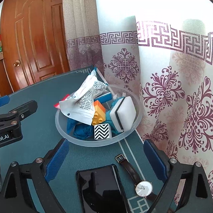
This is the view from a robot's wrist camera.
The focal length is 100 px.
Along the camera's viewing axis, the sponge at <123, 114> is 17 cm out.
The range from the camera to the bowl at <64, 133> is 19 cm.
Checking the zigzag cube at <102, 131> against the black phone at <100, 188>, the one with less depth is the black phone.
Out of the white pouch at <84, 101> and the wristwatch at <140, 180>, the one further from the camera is the white pouch.
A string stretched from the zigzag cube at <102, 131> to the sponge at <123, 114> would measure 5 cm.
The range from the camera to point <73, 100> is 19 cm.
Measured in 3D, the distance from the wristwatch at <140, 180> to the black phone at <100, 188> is 7 cm.
